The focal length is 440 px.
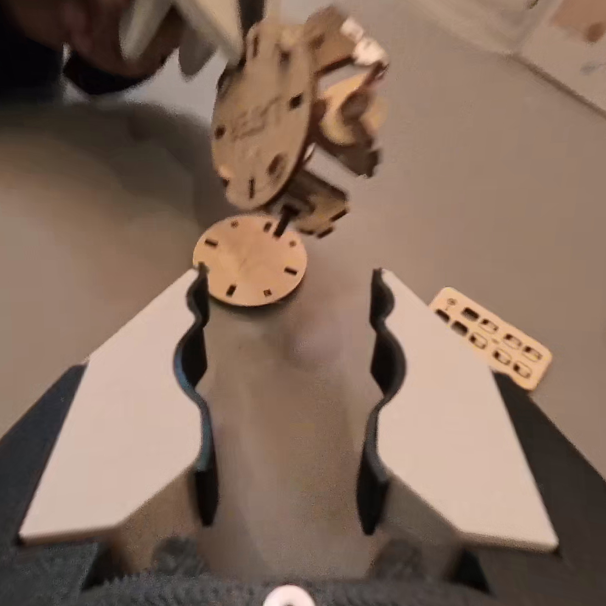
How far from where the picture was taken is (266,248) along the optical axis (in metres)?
0.215

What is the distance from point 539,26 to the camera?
0.309 metres

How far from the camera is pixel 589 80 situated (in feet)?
0.974

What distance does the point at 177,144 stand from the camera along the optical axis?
0.252 m

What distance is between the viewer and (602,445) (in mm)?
177

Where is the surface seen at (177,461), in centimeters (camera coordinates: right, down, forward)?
(-2.0, 2.6, 7.1)

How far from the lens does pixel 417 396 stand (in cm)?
8.5

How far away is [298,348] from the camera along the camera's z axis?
7.50 inches

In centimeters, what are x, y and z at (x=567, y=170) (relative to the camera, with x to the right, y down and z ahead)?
(15.4, -7.7, 26.4)

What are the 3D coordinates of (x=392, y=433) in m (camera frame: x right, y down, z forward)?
(0.015, 0.023, 0.077)

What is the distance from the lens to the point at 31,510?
0.207ft

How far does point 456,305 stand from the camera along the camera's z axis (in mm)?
205

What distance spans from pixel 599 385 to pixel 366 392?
10.1 cm

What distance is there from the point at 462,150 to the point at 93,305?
22.2cm
